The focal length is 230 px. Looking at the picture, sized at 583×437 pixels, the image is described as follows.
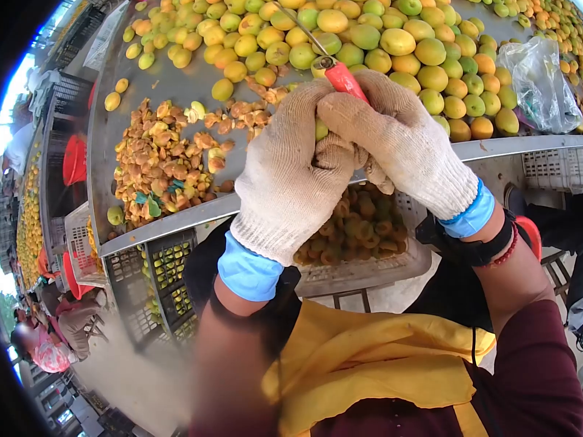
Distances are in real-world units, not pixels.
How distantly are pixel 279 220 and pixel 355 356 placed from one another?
0.255 meters

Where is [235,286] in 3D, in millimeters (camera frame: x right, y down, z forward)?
(-51, 60, 191)

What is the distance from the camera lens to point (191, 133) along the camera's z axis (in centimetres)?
36.6

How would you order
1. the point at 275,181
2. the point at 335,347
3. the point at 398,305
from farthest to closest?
the point at 398,305
the point at 335,347
the point at 275,181

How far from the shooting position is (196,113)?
35.3cm

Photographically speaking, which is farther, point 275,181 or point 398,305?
point 398,305

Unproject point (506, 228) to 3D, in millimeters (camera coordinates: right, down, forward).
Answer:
(194, 8, 134)

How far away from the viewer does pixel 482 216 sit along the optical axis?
0.133 metres

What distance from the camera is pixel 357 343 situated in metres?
0.290

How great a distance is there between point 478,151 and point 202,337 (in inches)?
16.87

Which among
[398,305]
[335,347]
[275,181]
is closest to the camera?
[275,181]

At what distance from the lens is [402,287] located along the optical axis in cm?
69.4

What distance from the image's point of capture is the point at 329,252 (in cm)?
59.9

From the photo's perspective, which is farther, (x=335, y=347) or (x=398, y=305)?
(x=398, y=305)

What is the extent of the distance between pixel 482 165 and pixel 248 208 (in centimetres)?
88.6

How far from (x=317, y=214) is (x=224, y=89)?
29.2 centimetres

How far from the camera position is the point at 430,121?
12.8cm

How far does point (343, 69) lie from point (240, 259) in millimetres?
169

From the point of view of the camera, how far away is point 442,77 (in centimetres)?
23.1

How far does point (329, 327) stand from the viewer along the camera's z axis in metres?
0.349

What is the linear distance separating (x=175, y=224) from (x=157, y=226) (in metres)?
0.044

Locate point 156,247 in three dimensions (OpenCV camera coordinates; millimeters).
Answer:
(-452, 92, 643)
